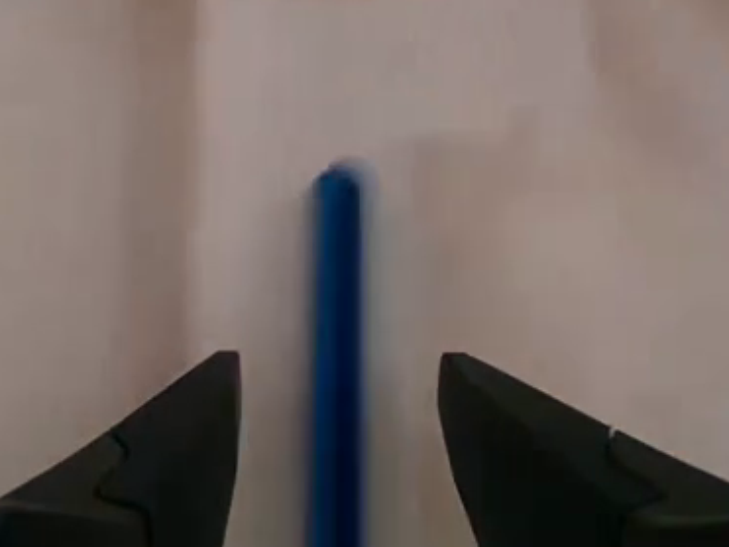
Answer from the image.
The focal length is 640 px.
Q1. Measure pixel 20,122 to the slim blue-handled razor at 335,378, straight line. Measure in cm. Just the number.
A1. 8.1

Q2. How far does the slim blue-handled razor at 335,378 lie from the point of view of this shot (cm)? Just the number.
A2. 12.5

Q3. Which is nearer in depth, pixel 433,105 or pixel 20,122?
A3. pixel 20,122

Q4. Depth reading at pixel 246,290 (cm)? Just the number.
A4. 12.4

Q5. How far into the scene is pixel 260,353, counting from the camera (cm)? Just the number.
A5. 12.2

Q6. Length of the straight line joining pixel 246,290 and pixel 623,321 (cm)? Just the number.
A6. 8.0

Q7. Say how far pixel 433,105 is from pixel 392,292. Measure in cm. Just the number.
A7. 4.3

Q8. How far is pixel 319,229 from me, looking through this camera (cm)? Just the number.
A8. 13.0

